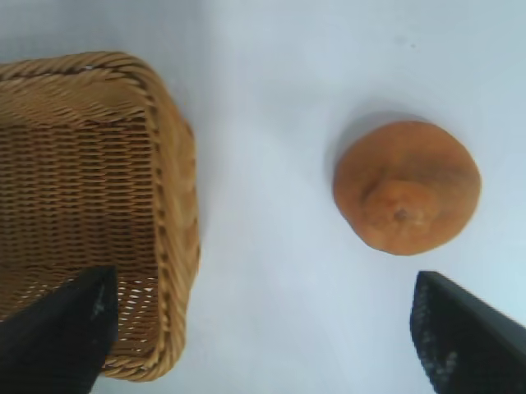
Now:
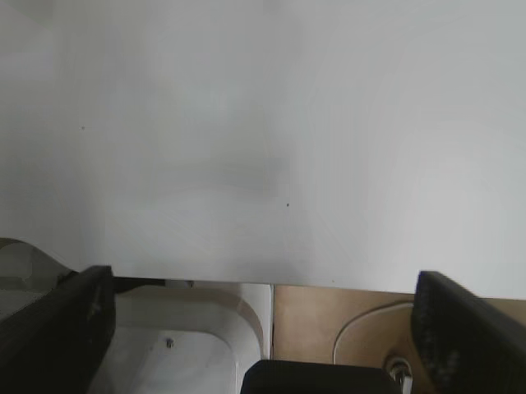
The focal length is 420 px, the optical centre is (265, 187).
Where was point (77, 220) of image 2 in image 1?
out of view
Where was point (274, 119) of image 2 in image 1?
out of view
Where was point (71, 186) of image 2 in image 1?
out of view
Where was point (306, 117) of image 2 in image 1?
out of view
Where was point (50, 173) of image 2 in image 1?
out of view
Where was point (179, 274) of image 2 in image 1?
out of view
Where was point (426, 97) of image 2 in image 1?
out of view
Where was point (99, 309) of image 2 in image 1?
on the gripper
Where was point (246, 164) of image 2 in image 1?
out of view
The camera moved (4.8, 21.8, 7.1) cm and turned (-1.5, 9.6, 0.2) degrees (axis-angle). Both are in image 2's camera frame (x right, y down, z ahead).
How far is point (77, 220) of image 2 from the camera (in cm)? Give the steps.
In image 1: out of view, so can't triangulate
Depth ≈ 29.2 cm
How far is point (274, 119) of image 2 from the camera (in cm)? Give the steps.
In image 1: out of view, so can't triangulate
Depth ≈ 27.2 cm
